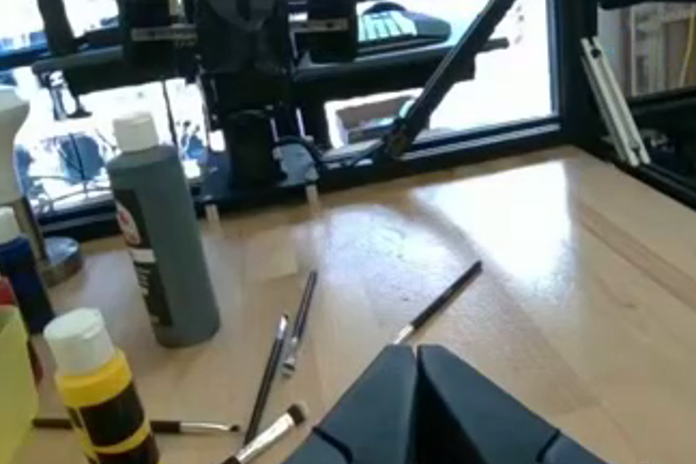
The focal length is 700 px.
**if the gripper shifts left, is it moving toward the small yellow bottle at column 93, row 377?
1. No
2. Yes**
2

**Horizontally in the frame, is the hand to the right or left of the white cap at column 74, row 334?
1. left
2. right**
2

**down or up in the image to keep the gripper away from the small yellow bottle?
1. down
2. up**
2

